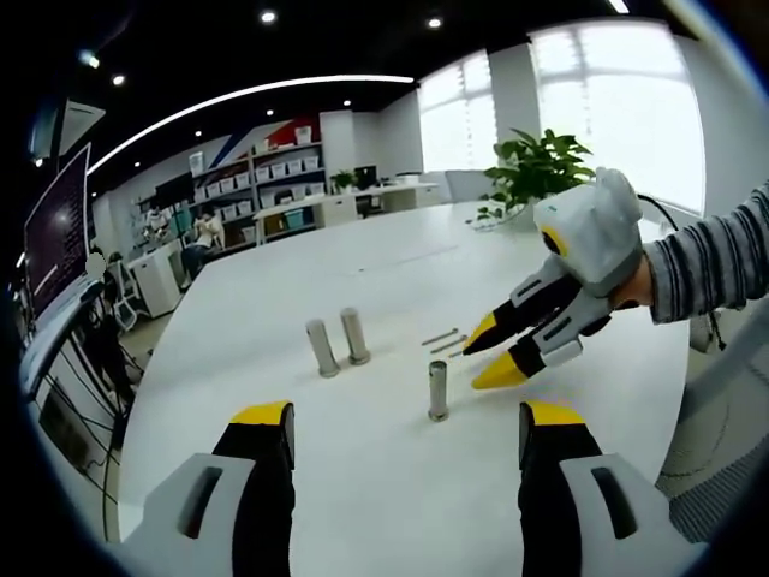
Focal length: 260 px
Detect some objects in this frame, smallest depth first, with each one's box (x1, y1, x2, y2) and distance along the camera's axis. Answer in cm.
1. metal cylinder: [428, 361, 448, 422]; 18.2 cm
2. metal cylinder: [306, 319, 340, 377]; 24.7 cm
3. metal cylinder: [341, 308, 370, 365]; 28.4 cm
4. white desk: [119, 203, 688, 577]; 37.2 cm
5. green potted plant: [477, 129, 595, 220]; 69.2 cm
6. white desk: [254, 183, 440, 244]; 260.0 cm
7. green potted plant: [330, 171, 357, 194]; 297.6 cm
8. white storage bin: [220, 177, 234, 194]; 363.9 cm
9. white storage bin: [222, 204, 238, 221]; 384.3 cm
10. white storage bin: [255, 166, 270, 183]; 384.4 cm
11. white storage bin: [294, 126, 312, 145]; 388.4 cm
12. white storage bin: [270, 162, 286, 178]; 393.5 cm
13. white storage bin: [237, 200, 252, 216]; 394.4 cm
14. white storage bin: [303, 156, 320, 171]; 413.6 cm
15. white storage bin: [291, 185, 308, 201]; 421.3 cm
16. white storage bin: [309, 183, 326, 196]; 427.6 cm

